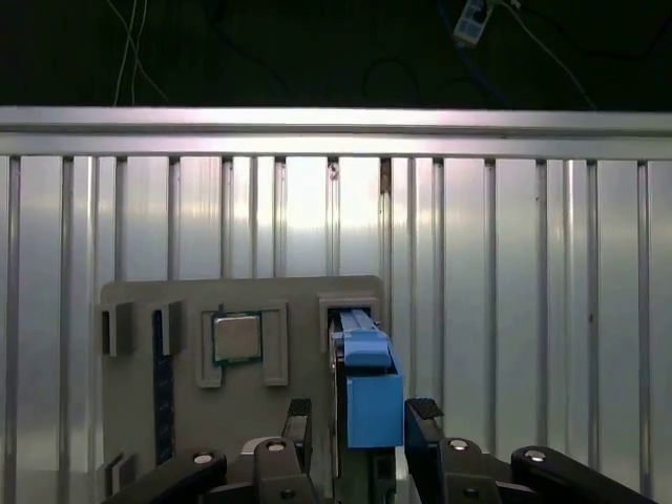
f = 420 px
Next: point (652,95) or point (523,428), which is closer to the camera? point (523,428)
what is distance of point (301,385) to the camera 30.2 centimeters
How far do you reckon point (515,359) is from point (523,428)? 5.3 centimeters
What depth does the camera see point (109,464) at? 28.5 centimeters
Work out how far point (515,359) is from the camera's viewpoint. 31.7 centimeters
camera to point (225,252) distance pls 31.6 centimeters
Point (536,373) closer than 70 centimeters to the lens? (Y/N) Y
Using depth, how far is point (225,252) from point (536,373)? 25.4 centimeters
